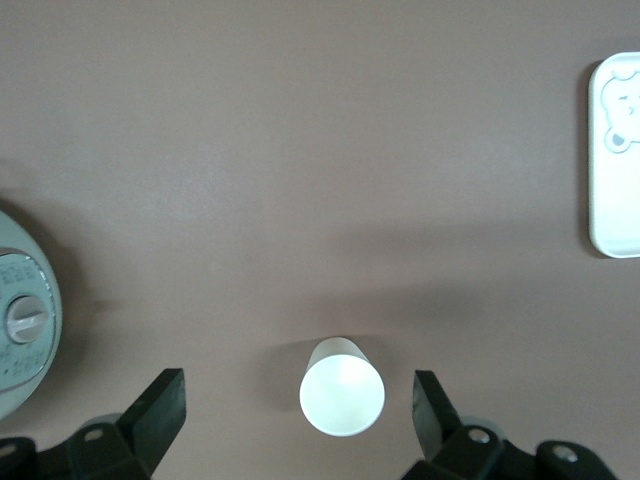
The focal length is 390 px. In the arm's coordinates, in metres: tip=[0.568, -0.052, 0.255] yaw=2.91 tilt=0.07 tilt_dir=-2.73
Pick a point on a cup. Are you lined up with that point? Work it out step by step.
Cup: pixel (343, 387)
Going straight down, the gripper lands at: (301, 290)
Offset right in the image: about 0.036 m
Offset up in the image: about -0.074 m
Image right, in the arm's axes = (cos(yaw), sin(yaw)) = (cos(2.91), sin(2.91)) = (-0.973, 0.230)
Image up, in the arm's axes = (-sin(yaw), cos(yaw)) = (-0.230, -0.973)
Move = offset right * image right + offset up * image up = 0.036 * (-0.973, 0.230) + (-0.074) * (-0.230, -0.973) = (-0.018, 0.080) m
Goal = tip + move = (0.568, -0.052) + (-0.018, 0.080) = (0.550, 0.028) m
Length of the move = sqrt((-0.018)^2 + 0.080^2) = 0.082 m
Lined up (within 0.02 m)? 0.082 >= 0.02, so no
